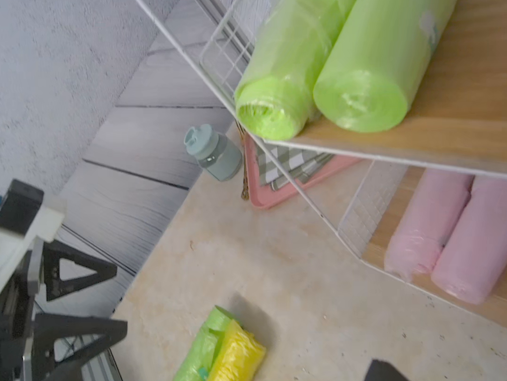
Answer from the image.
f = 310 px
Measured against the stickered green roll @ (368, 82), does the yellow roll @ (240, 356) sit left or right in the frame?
Left
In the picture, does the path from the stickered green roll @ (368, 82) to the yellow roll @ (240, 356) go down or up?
Down
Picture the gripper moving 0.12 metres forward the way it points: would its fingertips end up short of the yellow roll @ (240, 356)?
Yes
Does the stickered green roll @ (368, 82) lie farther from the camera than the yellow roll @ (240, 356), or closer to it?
Closer
